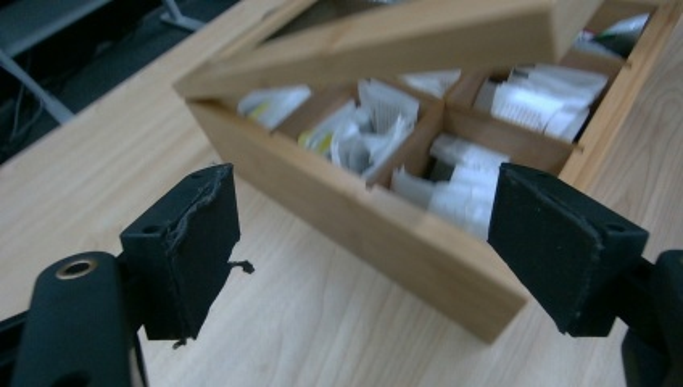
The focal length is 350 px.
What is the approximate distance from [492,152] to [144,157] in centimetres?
29.4

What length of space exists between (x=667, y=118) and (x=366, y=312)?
0.260 m

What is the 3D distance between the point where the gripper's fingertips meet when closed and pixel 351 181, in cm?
6.3

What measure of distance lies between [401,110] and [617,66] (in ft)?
0.383

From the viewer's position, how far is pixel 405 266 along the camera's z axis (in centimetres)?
18.5

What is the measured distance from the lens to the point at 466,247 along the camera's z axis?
0.464 ft

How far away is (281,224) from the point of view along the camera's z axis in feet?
0.828

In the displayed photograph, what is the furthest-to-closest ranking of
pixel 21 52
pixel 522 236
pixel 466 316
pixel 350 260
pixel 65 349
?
pixel 21 52, pixel 350 260, pixel 466 316, pixel 522 236, pixel 65 349

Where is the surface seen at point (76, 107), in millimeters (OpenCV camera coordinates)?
(-1221, -399, 1597)

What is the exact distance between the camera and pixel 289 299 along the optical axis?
8.63 inches

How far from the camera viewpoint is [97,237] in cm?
27.2

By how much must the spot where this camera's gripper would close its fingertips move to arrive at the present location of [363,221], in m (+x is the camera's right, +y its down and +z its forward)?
(0.006, 0.019, 0.070)

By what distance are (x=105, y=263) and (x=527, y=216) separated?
0.093m

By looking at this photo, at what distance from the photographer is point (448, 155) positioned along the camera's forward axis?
19.4 centimetres

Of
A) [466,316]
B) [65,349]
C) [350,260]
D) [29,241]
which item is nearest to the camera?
[65,349]

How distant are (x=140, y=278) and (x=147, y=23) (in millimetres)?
2407

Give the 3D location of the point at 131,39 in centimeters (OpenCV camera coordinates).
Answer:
(-115.0, -84.3, 189.6)

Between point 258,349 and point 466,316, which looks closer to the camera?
point 466,316

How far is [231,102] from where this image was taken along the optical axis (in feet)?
0.817

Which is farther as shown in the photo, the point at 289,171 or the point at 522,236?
the point at 289,171

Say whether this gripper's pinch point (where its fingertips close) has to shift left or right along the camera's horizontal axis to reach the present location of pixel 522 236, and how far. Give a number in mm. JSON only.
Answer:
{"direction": "right", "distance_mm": 42}

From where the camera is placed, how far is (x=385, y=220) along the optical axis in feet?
0.520

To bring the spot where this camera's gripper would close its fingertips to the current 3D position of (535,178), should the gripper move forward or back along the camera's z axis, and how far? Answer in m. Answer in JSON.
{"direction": "back", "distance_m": 0.019}

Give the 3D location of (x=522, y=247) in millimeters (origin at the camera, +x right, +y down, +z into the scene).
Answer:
(46, 14, 89)

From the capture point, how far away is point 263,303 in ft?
0.722

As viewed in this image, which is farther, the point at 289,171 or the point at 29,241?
the point at 29,241

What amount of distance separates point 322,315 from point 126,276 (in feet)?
0.507
